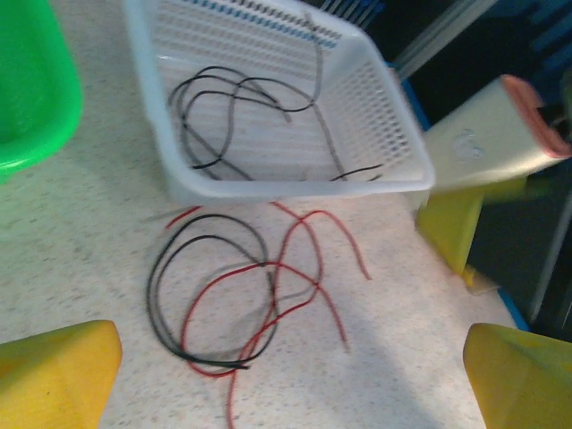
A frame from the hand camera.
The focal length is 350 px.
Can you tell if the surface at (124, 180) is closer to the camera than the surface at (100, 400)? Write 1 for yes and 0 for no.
0
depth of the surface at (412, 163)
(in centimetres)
45.2
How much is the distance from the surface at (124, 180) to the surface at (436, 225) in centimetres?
27.4
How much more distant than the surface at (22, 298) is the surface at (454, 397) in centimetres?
19.8
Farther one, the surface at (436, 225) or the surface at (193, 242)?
surface at (193, 242)
